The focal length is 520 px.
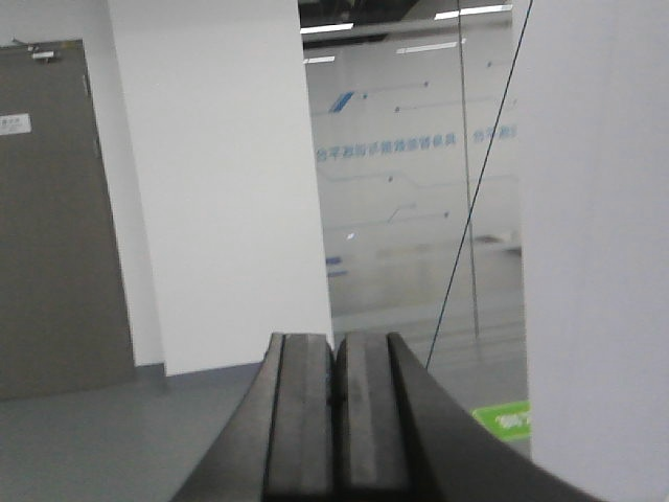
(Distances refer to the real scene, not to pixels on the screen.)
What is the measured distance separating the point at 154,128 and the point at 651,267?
2562mm

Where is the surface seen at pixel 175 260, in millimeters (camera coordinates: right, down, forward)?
(-889, 150, 2943)

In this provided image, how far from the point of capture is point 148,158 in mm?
2877

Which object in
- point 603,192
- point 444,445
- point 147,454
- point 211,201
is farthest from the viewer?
point 211,201

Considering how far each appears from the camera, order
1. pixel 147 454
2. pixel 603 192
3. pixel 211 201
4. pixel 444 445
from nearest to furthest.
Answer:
pixel 444 445, pixel 603 192, pixel 147 454, pixel 211 201

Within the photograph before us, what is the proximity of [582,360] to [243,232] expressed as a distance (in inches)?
82.76

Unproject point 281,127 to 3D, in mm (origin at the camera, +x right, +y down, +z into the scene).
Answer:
(-286, -614, 2948)

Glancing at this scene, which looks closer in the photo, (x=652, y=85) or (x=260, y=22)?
(x=652, y=85)

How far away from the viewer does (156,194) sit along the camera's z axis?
9.511ft

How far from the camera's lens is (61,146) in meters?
3.04

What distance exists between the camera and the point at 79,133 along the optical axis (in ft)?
10.00

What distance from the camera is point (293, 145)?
296.5 centimetres

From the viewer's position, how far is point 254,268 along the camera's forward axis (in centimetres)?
299.3

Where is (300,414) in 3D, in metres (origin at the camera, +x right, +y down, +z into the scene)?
(-0.005, 0.030, 0.087)

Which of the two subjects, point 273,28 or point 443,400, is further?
point 273,28

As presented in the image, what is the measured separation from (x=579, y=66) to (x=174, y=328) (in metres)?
2.64

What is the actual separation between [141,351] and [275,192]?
1.31 meters

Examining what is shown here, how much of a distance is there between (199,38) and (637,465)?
8.915ft

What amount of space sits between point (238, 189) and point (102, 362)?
54.20 inches

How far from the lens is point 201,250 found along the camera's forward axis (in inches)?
116.21

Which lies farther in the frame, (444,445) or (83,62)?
(83,62)

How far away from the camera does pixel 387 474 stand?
77 millimetres

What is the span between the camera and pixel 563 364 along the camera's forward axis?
128.2 cm
